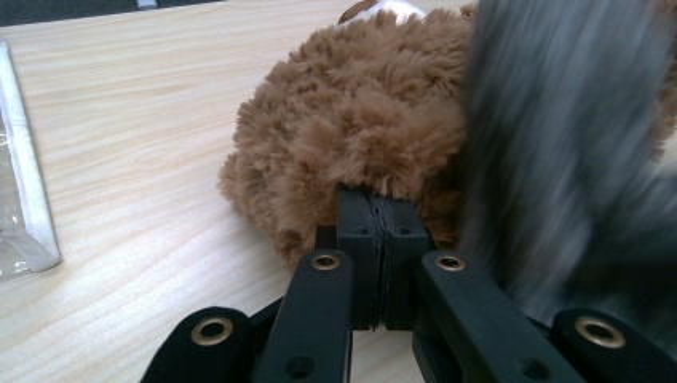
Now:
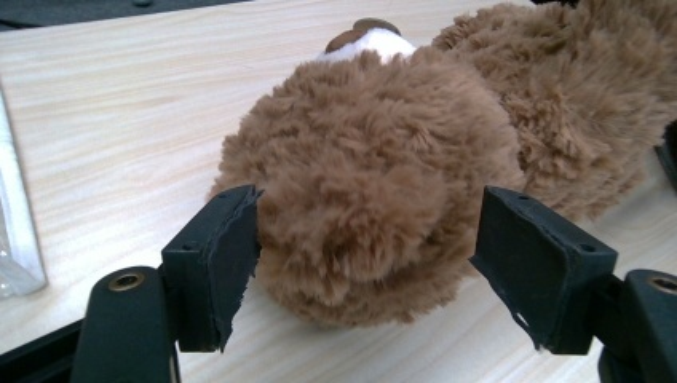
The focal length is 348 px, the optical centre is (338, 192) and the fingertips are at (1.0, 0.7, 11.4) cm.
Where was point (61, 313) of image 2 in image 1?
[76, 289]
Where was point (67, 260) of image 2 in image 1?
[81, 239]
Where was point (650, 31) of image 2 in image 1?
out of view
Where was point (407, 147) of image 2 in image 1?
[428, 94]
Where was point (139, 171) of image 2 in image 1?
[151, 154]
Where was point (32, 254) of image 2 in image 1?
[47, 232]
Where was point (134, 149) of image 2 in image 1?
[146, 133]
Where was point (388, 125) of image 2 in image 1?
[409, 73]
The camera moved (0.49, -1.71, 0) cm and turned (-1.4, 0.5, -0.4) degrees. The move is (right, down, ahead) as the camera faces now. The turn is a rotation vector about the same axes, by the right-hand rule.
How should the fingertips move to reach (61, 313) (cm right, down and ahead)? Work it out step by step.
Same point in image 1: (76, 289)
Lens distortion: small
With the camera's turn undone = (76, 289) rotated by (1.4, -0.5, 0.4) degrees = (72, 279)
Disparity in y = 279 - 313 = -34 px
Pixels from centre = 279 - 192 = 87 px
Depth = (focal length × move down - pixels from centre × move ahead) / disparity = (348 × (-1.71) - 87 × 0) / (-34) = (-595.08 - 0) / (-34) = -595.08 / (-34) = 17.5 cm
Right of the camera ≈ -14.1 cm
Down from the camera ≈ 6.2 cm
From the fingertips = (right, down, depth) - fingertips = (-14.1, 6.2, 17.5) - (1.0, 0.7, 11.4) = (-15.1, 5.5, 6.1) cm
Between the fingers? no
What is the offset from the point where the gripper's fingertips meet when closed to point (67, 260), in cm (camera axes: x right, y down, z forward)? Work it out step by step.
Same point in image 1: (81, 239)
Lens distortion: small
With the camera's turn undone = (81, 239) rotated by (1.4, -0.5, 0.4) degrees = (77, 229)
Disparity in y = 229 - 260 = -31 px
Pixels from centre = 229 - 192 = 37 px
Depth = (focal length × move down - pixels from centre × move ahead) / disparity = (348 × (-1.71) - 37 × 0) / (-31) = (-595.08 - 0) / (-31) = -595.08 / (-31) = 19.2 cm
Right of the camera ≈ -15.1 cm
Down from the camera ≈ 3.8 cm
From the fingertips = (right, down, depth) - fingertips = (-15.1, 3.8, 19.2) - (1.0, 0.7, 11.4) = (-16.1, 3.1, 7.8) cm
Between the fingers? no
